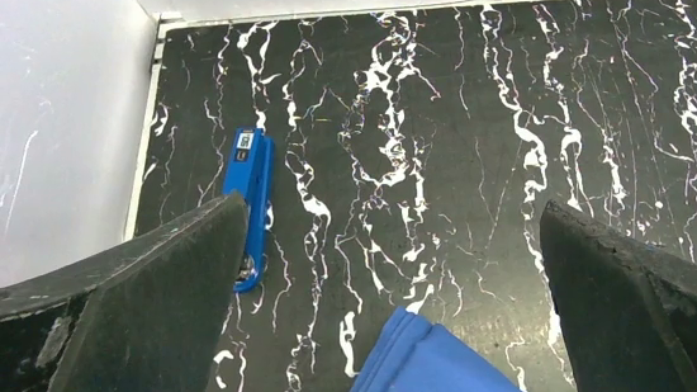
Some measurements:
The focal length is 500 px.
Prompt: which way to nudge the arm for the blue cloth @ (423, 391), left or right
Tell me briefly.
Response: Confirmed: right.

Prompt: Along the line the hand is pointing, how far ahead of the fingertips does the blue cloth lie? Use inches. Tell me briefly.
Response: 0.4 in or so.

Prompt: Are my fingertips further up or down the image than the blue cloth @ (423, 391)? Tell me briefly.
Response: In the image, the fingertips appear further up.

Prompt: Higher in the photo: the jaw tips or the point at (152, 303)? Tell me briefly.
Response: In the photo, the jaw tips appear higher than the point at (152, 303).

